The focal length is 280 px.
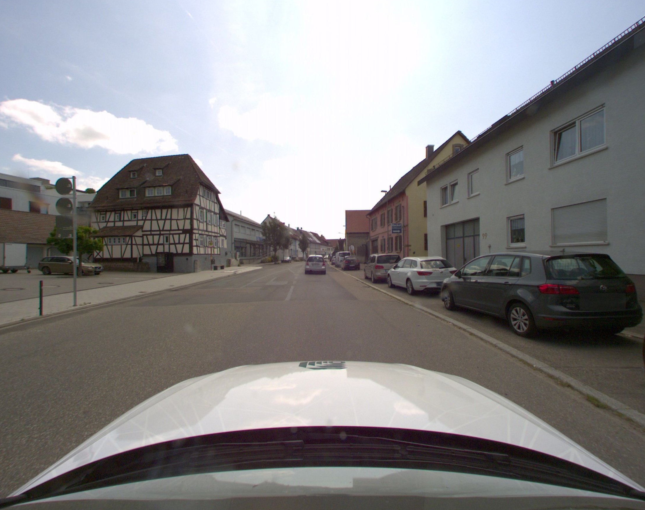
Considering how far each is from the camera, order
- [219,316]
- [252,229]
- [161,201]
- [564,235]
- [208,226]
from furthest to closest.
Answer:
1. [252,229]
2. [208,226]
3. [161,201]
4. [564,235]
5. [219,316]

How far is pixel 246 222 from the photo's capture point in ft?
178

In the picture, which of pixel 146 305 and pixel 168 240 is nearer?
pixel 146 305

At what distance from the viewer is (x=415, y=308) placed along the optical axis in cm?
815

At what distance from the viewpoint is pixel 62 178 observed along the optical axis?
9674mm

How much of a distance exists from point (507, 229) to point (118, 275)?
2576 centimetres

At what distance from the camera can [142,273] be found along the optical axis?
2388cm

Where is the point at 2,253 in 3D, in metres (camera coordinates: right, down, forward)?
(-24.73, -0.11, 21.56)

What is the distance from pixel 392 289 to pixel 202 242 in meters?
22.8

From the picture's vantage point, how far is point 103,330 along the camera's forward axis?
19.5 ft

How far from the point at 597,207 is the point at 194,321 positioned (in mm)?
12402

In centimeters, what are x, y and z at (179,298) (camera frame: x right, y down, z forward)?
(-551, 166, 1085)

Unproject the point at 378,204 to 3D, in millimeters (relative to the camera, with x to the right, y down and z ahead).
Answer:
(7429, -6745, 38393)

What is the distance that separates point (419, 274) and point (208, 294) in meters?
8.53

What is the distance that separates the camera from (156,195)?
92.1ft

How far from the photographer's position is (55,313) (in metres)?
8.37

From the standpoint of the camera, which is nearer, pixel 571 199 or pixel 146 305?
pixel 146 305

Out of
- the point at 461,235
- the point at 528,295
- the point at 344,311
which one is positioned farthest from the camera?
the point at 461,235

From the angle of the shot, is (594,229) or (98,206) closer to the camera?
(594,229)

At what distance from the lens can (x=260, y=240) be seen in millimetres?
63046

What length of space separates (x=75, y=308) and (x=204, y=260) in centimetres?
2090

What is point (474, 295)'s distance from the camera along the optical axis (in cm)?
662

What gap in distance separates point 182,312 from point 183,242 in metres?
21.4
